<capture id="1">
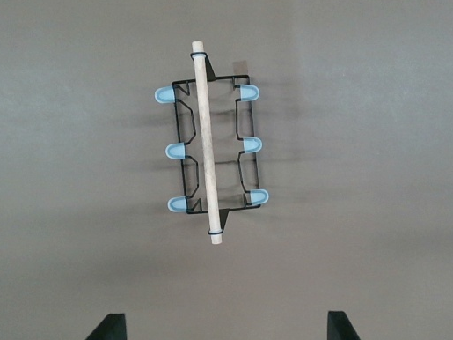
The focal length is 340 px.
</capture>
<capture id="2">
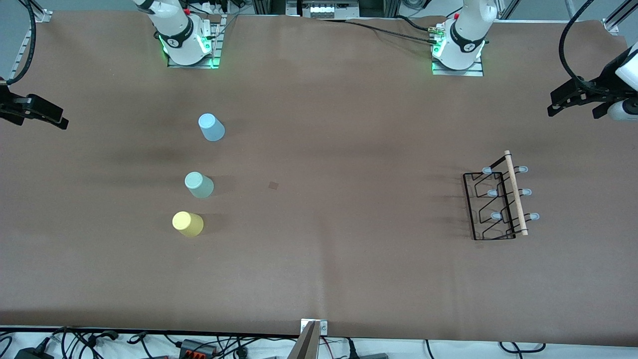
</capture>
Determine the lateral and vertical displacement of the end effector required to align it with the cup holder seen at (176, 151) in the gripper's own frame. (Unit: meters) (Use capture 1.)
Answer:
left 0.088, up 0.087
